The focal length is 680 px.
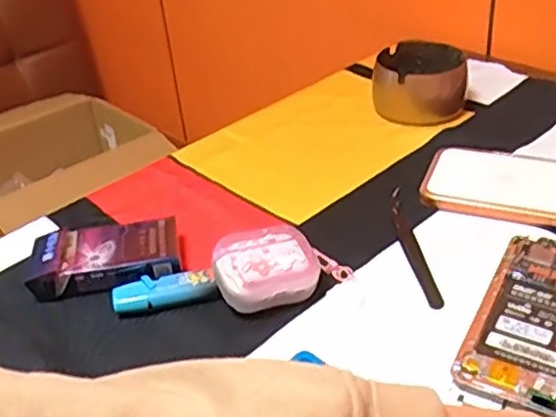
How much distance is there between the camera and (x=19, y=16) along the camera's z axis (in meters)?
1.289

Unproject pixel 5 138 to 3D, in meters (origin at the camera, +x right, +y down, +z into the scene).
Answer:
(-0.448, -0.115, 1.122)

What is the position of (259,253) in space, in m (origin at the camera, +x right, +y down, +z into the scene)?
(-0.012, 0.029, 0.439)

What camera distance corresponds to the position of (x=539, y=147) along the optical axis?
581 millimetres

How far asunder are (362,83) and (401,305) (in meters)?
0.331

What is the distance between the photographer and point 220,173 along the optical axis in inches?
23.30

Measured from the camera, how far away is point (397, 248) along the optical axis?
0.483 metres

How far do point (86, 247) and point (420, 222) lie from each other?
0.242 m

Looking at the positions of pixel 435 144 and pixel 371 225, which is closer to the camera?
pixel 371 225

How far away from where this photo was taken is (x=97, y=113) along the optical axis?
120.3 cm

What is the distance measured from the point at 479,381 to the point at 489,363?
0.041ft

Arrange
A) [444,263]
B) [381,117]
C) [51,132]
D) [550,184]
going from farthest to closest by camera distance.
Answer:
1. [51,132]
2. [381,117]
3. [550,184]
4. [444,263]

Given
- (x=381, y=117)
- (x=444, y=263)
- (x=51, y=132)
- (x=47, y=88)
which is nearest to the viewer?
(x=444, y=263)

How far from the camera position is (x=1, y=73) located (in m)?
1.269

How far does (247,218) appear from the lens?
0.521 m

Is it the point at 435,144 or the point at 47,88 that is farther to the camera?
the point at 47,88

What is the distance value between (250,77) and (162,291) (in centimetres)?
123.1

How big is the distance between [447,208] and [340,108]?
20.2cm

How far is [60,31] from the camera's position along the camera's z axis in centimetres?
133.5

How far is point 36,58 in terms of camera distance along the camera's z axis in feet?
4.374

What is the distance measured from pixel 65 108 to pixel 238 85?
0.517 m

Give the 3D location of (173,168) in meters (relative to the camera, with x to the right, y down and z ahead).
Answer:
(-0.091, -0.035, 0.594)
